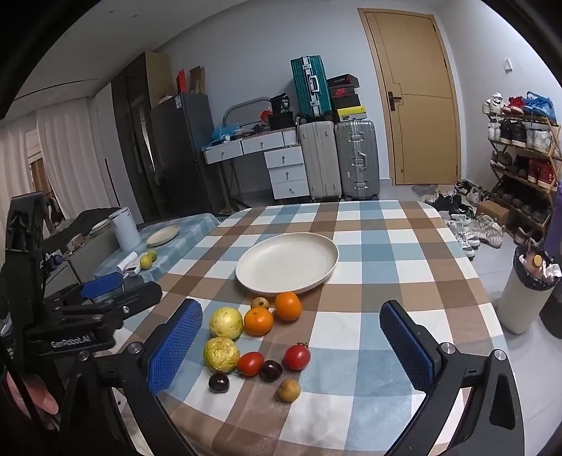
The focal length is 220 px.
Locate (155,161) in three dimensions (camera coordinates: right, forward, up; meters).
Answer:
(-1.697, 2.171, 1.007)

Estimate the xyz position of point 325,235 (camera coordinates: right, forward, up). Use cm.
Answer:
(8.4, 51.9, 1.6)

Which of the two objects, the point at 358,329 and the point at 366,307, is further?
the point at 366,307

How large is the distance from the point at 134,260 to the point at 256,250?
673 mm

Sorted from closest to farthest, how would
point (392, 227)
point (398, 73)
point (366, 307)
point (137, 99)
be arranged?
point (366, 307)
point (392, 227)
point (398, 73)
point (137, 99)

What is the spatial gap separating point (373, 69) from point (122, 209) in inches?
102.19

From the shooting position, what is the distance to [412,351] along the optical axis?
0.237 feet

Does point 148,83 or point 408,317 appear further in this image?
point 148,83

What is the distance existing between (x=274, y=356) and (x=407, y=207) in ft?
1.83

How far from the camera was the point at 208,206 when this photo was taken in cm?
225.8

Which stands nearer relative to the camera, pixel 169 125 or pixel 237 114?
pixel 169 125

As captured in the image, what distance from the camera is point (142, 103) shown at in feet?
5.77

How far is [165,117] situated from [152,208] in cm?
131.5

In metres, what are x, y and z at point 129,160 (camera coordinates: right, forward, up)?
(-2.253, 2.208, 1.135)

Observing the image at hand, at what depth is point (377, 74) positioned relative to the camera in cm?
166.2

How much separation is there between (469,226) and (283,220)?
1215mm

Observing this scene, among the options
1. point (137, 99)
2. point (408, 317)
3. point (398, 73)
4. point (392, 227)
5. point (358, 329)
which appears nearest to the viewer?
point (408, 317)

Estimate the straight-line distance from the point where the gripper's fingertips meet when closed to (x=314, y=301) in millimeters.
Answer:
216

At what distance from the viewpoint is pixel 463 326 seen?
217 mm

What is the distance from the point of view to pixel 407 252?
1.306 feet

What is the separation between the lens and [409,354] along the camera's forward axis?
74 mm

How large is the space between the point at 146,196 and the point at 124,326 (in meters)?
2.84

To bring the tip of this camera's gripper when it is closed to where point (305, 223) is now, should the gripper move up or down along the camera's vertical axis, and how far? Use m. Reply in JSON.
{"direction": "up", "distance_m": 0.088}

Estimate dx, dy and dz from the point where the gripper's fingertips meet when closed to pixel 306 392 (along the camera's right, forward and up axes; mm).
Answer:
(16, 73, -135)

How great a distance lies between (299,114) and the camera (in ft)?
5.68

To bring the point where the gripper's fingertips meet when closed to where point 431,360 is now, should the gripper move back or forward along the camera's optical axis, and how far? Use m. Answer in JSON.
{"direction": "back", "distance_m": 0.070}

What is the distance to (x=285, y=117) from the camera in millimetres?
1733
